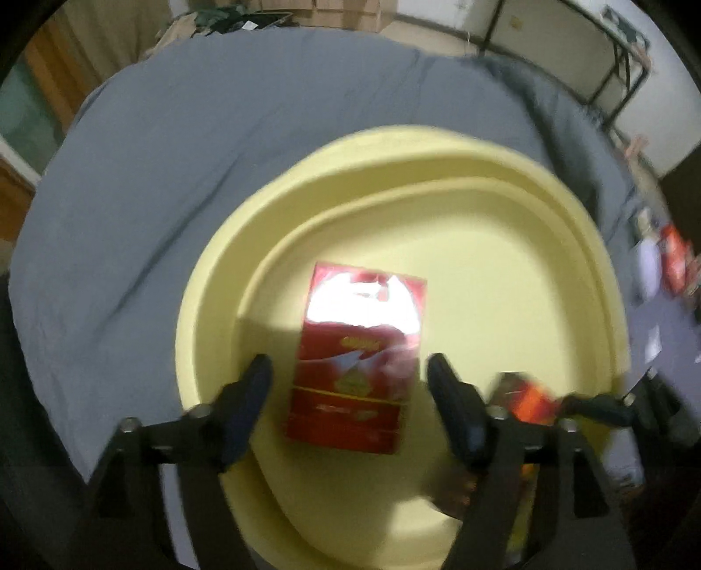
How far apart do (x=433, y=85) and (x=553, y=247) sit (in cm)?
16.9

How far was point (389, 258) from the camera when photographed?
0.142m

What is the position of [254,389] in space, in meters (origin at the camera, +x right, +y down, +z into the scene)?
(-0.035, 0.033, 0.089)

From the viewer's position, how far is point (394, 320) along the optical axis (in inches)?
5.14

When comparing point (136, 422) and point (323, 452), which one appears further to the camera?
point (323, 452)

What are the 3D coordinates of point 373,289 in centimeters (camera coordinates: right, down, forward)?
(1.1, -0.4, 13.2)

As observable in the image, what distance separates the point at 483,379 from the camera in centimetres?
13.2

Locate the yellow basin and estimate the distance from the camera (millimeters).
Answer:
(504, 280), 142 millimeters

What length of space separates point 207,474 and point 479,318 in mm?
144

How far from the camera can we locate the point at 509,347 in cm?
13.5

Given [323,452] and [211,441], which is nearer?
[211,441]

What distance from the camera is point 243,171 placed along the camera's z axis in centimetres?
16.4

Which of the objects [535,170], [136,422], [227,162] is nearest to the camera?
[136,422]

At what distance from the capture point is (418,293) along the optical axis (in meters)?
0.133

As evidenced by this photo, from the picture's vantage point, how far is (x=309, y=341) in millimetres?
128

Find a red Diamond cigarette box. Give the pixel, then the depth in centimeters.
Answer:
(356, 366), 12.6 centimeters

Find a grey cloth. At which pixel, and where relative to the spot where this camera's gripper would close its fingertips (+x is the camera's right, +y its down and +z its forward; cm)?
(175, 145), offset (-15.0, -16.6, 3.7)

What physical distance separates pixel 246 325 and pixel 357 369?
58mm

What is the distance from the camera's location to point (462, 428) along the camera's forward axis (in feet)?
0.222

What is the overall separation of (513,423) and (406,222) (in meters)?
0.112
